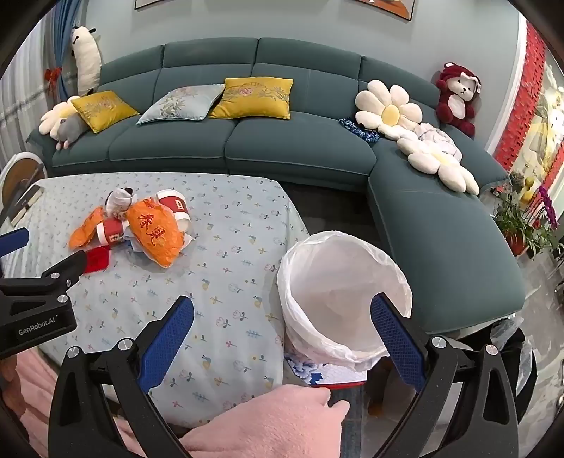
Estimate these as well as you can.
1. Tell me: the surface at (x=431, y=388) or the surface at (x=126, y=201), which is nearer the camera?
The surface at (x=431, y=388) is closer.
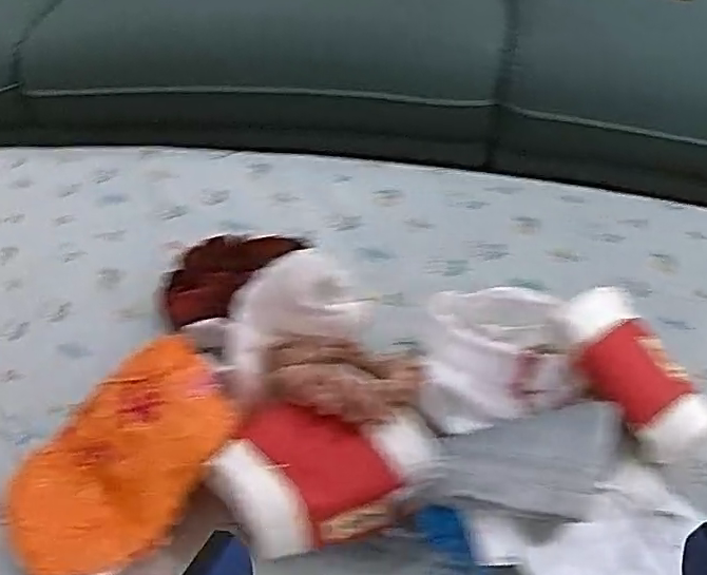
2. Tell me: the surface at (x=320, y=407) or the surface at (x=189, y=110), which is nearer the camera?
The surface at (x=320, y=407) is closer.
